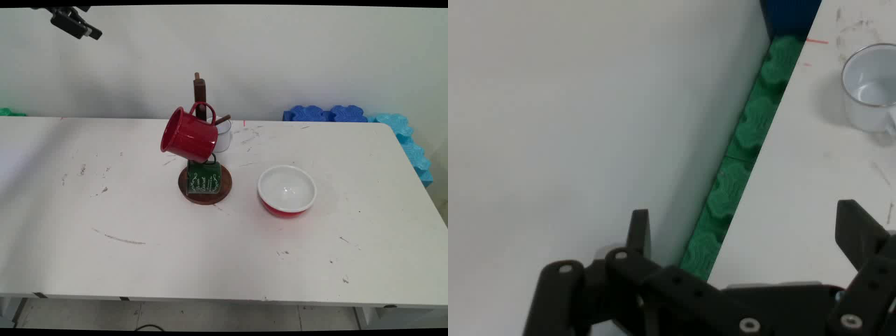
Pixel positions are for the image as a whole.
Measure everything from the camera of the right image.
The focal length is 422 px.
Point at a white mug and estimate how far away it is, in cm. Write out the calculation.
Location: (870, 87)
Endpoints: (868, 45), (868, 131)
Size in pixels = 131 - 45 = 86 px
Physical size ≈ 10.5 cm
Depth = focal length × physical size / size in pixels = 422 × 10.5 / 86 = 51.5 cm
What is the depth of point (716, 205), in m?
0.799
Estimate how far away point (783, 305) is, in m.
0.110
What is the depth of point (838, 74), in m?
0.596
